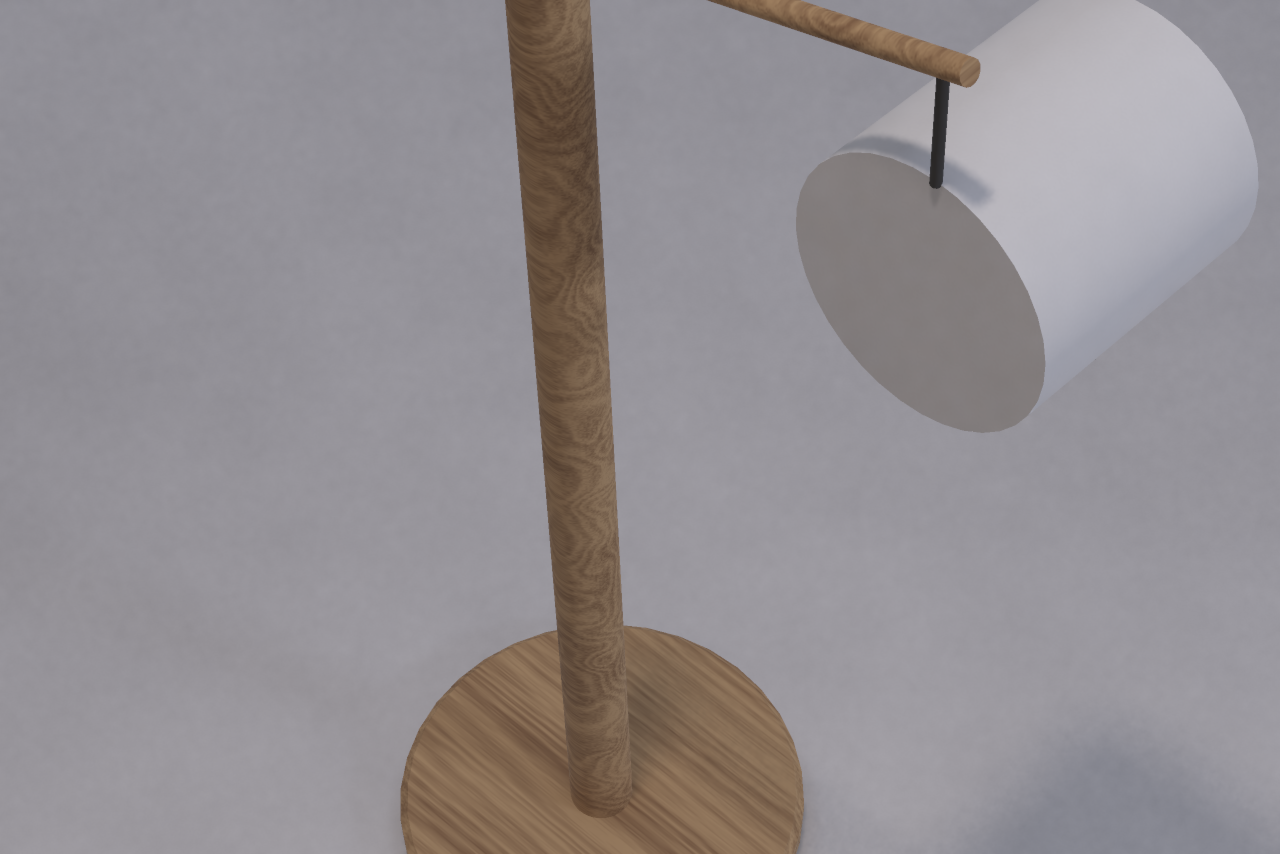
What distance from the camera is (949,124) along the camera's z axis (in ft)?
2.929

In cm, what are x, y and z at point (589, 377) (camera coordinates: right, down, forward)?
(-1.6, -1.6, 108.7)

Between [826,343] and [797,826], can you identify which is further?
[826,343]

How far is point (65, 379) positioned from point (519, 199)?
0.212 meters

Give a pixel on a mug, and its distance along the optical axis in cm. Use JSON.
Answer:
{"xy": [1028, 210], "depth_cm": 87.9}

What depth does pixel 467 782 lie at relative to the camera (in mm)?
1323

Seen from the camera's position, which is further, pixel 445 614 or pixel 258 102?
pixel 258 102

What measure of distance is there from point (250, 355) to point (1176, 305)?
1.289 ft

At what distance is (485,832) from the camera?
4.297 ft

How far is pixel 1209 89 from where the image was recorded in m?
0.914

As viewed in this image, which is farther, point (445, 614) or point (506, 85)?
point (506, 85)

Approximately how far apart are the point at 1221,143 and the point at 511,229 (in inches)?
24.45

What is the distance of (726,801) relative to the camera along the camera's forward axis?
4.315 feet

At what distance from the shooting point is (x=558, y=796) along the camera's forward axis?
4.325 feet

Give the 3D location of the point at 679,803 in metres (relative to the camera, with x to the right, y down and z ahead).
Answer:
(0.015, 0.143, 1.315)

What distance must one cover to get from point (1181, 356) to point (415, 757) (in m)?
0.371

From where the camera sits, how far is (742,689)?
4.409ft

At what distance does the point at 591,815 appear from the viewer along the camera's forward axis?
51.64 inches
